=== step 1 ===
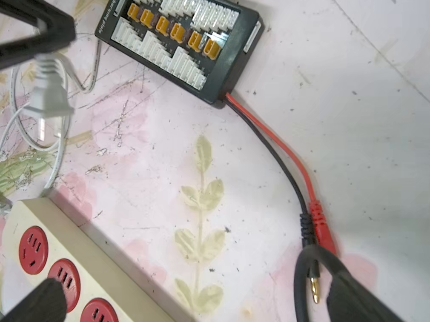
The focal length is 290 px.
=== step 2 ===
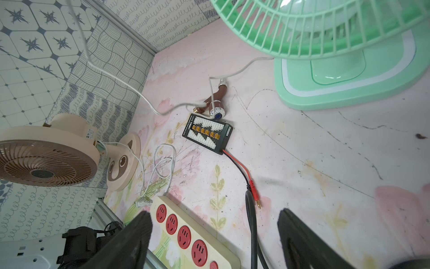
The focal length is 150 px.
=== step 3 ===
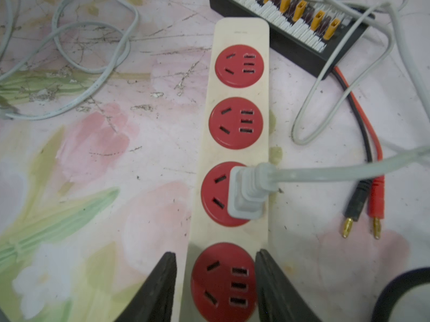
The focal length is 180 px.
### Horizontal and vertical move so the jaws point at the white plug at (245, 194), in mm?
15 right and 35 up

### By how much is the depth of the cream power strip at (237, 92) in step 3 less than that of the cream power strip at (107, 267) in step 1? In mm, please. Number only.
100

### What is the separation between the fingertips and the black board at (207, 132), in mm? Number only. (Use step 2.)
277

